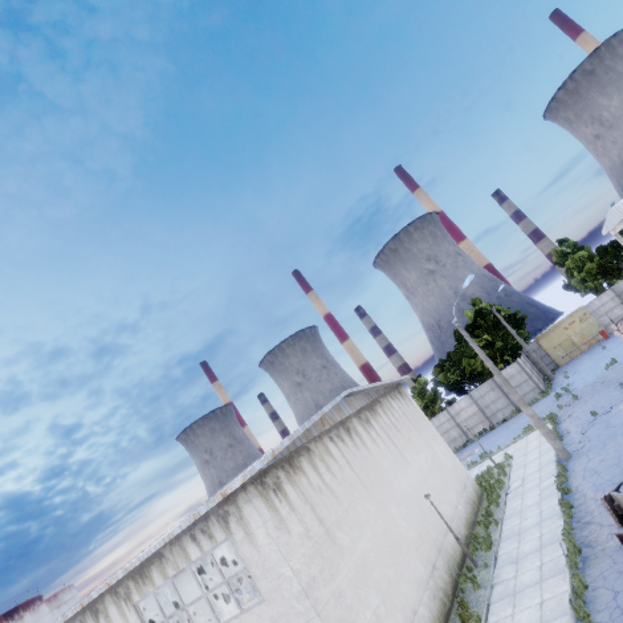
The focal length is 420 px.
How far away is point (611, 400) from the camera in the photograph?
79.8ft

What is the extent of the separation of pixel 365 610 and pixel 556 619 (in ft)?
17.5

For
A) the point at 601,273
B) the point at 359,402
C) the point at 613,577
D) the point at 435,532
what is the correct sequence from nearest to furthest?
1. the point at 613,577
2. the point at 435,532
3. the point at 359,402
4. the point at 601,273

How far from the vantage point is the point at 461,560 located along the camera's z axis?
60.1ft

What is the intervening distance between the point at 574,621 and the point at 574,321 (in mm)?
39477

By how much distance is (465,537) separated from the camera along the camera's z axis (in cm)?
1985

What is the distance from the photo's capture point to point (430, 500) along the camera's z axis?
59.3 ft

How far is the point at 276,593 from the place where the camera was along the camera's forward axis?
12.1 metres

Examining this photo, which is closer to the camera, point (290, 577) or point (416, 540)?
point (290, 577)

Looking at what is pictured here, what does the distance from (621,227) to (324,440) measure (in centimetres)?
2553

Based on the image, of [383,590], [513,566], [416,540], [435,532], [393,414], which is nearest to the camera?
[383,590]

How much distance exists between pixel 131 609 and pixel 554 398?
32501 mm

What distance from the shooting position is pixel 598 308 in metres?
42.6

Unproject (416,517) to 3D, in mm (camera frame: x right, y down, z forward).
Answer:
(4570, 8909, 18027)

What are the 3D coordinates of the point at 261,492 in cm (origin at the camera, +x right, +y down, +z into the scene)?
(-149, 556, 1298)

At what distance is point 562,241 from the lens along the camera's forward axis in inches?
2208

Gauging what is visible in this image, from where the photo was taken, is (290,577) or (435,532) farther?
(435,532)

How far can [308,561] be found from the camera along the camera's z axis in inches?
491

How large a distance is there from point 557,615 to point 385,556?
5447 millimetres

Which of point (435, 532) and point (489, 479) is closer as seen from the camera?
point (435, 532)

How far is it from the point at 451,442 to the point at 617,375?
17552 mm

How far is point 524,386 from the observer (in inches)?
1514

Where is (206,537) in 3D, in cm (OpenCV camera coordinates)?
(-326, 709, 1333)
